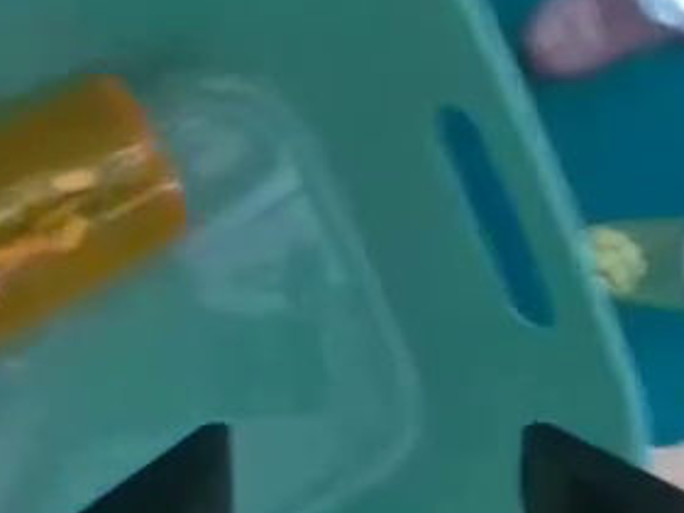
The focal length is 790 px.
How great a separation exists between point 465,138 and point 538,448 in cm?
7.4

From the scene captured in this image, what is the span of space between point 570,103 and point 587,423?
0.11m

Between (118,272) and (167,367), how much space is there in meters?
0.04

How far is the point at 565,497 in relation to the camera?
90mm

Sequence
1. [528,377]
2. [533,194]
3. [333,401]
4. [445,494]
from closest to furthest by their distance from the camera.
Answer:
[533,194], [528,377], [445,494], [333,401]

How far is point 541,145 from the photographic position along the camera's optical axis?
0.449 ft

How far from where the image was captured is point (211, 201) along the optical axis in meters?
0.20

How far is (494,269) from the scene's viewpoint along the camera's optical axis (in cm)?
16.2

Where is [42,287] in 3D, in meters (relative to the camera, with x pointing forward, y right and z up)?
(0.159, -0.061, -0.006)

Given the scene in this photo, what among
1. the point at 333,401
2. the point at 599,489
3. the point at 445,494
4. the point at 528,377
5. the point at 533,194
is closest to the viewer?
the point at 599,489

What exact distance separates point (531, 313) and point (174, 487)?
95mm

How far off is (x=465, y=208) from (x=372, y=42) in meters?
0.04

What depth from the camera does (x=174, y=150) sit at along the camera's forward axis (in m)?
0.20

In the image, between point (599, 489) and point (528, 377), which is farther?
point (528, 377)

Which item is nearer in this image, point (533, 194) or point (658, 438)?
point (533, 194)

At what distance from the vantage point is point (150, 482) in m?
0.08

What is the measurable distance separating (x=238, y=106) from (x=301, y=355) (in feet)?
0.21

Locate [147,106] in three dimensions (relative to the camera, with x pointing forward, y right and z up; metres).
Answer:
(0.193, -0.047, 0.036)

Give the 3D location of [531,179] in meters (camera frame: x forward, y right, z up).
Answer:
(0.140, 0.033, 0.013)

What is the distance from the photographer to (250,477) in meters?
0.20

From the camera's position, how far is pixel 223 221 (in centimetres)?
19.9

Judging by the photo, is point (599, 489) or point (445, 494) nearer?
point (599, 489)

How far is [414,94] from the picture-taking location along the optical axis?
15.7 centimetres
